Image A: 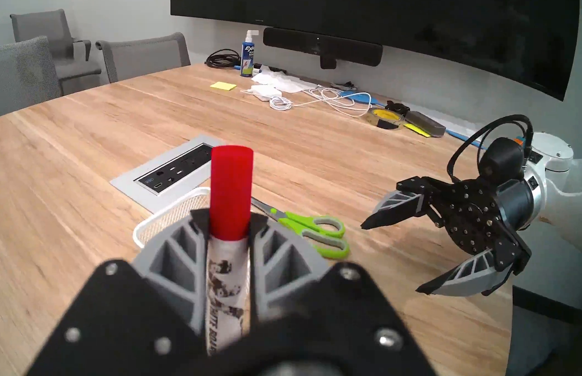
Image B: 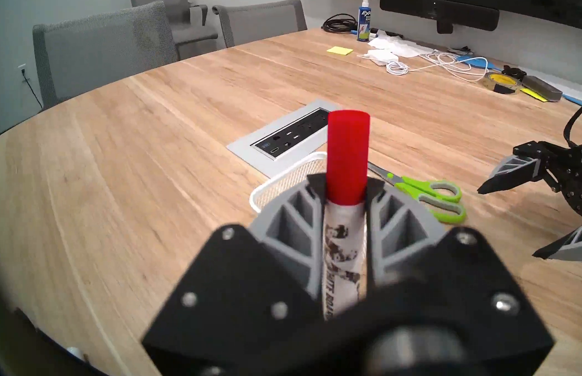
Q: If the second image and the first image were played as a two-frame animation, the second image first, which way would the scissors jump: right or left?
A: left
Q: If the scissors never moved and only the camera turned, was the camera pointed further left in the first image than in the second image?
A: no
